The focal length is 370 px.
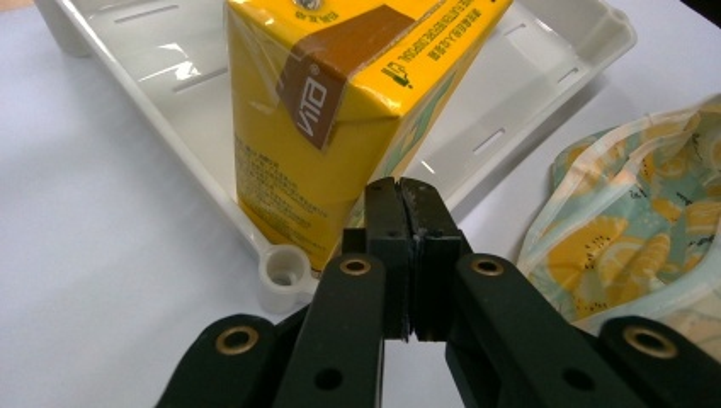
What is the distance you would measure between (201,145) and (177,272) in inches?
2.42

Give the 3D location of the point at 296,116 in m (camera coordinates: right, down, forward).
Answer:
(-0.015, -0.021, 0.086)

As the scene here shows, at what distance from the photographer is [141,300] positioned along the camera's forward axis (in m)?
0.14

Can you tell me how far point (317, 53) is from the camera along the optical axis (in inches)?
2.87

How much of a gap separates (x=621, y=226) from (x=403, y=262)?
13.9 centimetres

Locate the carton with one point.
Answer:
(340, 109)

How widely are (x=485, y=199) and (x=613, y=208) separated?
61 mm

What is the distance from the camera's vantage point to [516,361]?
50 mm

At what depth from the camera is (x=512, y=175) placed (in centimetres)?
22.1

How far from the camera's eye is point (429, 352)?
0.16 m

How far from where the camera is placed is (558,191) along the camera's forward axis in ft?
0.62

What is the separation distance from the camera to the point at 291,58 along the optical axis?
7.5 centimetres

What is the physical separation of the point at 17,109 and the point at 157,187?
0.231 ft

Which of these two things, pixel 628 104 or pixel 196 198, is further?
pixel 628 104

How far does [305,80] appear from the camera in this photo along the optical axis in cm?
7.7

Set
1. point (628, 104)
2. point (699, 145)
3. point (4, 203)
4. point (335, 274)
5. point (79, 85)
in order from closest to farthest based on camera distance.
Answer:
point (335, 274)
point (4, 203)
point (79, 85)
point (699, 145)
point (628, 104)

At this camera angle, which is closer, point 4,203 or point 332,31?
point 332,31

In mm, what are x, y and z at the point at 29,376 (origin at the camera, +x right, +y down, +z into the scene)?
(-110, 57, 122)
